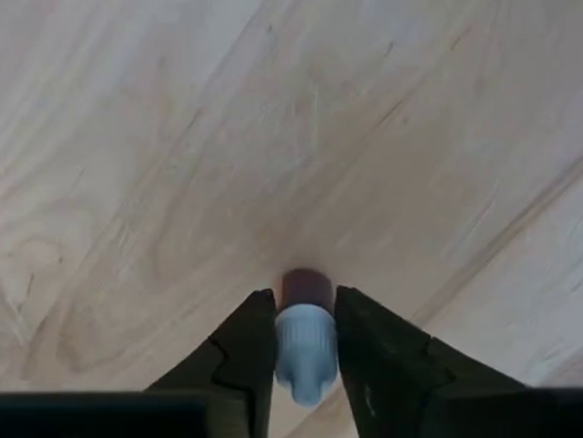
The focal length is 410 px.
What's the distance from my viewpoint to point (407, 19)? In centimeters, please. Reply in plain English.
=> Seen from the camera, point (407, 19) lies at a depth of 12 cm.
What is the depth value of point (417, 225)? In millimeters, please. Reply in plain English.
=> Point (417, 225) sits 134 mm from the camera.
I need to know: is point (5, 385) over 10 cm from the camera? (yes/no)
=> Yes
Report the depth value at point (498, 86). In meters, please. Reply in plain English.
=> The camera is separated from point (498, 86) by 0.12 m.
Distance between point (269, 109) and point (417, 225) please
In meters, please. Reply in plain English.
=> The distance separating point (269, 109) and point (417, 225) is roughly 0.06 m.
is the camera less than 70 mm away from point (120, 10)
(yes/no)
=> No
